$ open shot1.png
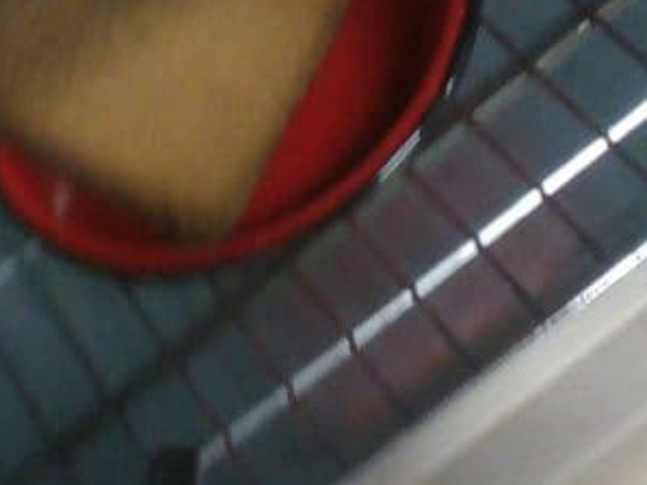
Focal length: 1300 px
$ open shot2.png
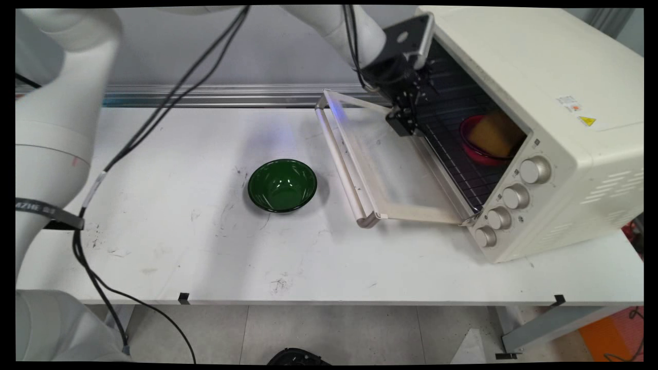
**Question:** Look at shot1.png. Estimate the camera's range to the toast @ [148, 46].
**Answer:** 42.0 centimeters

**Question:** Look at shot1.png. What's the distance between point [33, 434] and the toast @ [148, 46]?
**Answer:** 13.2 centimeters

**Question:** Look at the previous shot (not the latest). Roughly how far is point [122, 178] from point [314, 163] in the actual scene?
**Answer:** 6.2 centimeters

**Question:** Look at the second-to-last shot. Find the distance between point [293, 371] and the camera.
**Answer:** 40.5 centimeters

